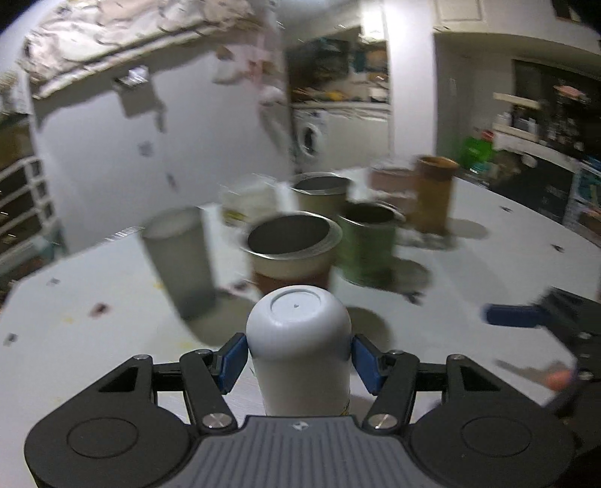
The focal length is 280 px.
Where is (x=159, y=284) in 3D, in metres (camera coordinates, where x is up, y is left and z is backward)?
(-0.016, 0.204, -0.374)

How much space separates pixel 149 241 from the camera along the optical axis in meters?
0.24

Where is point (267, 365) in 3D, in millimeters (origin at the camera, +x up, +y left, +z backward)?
(-42, 15, -125)

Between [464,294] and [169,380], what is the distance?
331mm

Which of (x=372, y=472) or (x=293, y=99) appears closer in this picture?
(x=372, y=472)

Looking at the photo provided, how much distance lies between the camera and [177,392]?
0.23 metres

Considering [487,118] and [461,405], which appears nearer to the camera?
[461,405]

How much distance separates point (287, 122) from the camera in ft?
3.93

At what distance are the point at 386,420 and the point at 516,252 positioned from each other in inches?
18.48

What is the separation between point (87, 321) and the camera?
0.31 meters

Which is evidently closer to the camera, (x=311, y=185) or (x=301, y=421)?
(x=301, y=421)

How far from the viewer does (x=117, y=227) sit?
102.8 centimetres

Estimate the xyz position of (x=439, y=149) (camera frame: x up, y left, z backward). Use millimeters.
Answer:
(894, -1008, -1701)

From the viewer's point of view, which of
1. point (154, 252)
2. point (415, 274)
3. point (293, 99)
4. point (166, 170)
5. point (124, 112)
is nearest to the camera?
point (154, 252)

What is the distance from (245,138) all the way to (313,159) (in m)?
1.99

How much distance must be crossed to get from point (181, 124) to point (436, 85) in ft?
5.27

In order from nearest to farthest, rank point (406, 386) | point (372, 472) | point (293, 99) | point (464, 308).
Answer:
1. point (372, 472)
2. point (406, 386)
3. point (464, 308)
4. point (293, 99)

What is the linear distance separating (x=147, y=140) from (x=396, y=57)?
1.79 meters

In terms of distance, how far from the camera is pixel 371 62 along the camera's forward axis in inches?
77.16

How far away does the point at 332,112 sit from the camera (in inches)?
96.25

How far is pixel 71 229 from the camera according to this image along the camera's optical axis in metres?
0.91

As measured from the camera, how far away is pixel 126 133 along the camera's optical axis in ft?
2.87

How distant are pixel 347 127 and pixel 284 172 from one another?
1451mm
